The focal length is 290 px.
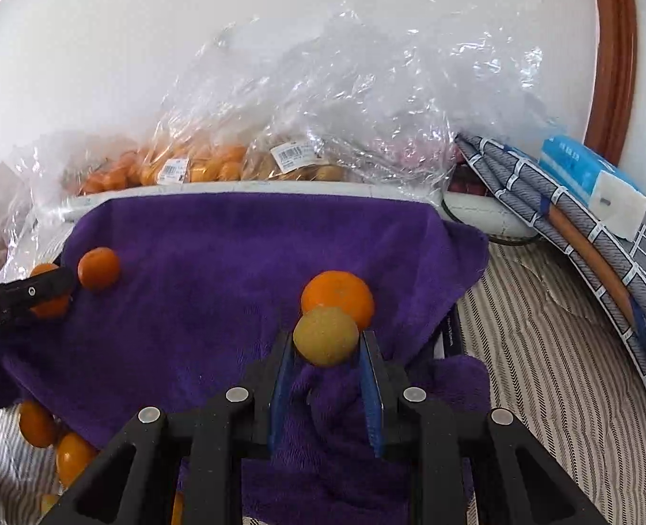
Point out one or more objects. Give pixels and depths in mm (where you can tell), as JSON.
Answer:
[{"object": "towel", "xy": [206, 274], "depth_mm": 203}, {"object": "blue tissue pack", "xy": [590, 184]}, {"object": "small yellow-green fruit", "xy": [326, 336], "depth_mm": 114}, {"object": "folded checked cloth", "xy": [605, 246]}, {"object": "orange", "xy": [341, 293], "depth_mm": 152}]

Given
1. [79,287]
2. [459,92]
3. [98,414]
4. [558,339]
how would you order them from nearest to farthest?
[98,414] < [558,339] < [459,92] < [79,287]

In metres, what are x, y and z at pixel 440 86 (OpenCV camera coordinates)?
(0.091, -0.138, 0.186)

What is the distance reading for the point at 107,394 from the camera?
0.131 m

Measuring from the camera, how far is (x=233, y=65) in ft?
0.955

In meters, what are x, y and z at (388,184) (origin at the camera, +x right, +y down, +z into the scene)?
(0.054, -0.064, 0.232)

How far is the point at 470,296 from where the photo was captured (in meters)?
0.188

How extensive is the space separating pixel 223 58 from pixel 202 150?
5.02 inches

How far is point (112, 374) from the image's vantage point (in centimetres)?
14.2

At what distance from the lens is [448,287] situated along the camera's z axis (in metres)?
0.150

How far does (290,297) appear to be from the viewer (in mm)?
182

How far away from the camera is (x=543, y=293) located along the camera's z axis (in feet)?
0.603

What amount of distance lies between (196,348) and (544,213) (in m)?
0.267

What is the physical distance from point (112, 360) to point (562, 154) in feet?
1.520

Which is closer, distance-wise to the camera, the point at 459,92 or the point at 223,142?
the point at 459,92

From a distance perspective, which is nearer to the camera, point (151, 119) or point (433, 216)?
point (433, 216)

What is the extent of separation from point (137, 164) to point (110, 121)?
12.9 cm

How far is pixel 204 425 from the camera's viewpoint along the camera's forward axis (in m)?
0.061
